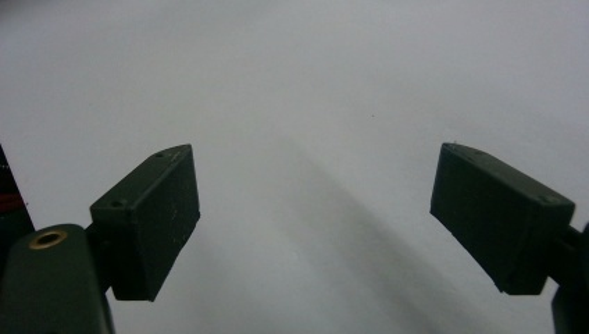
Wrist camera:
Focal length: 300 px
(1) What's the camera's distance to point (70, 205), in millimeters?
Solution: 186 millimeters
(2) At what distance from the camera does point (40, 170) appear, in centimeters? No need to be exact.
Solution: 21 centimeters
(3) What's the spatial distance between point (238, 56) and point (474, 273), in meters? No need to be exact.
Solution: 0.20 meters
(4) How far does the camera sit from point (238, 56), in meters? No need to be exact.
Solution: 0.22 meters
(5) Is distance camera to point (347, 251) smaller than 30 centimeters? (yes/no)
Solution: yes
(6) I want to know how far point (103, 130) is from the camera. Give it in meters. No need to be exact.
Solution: 0.21 meters
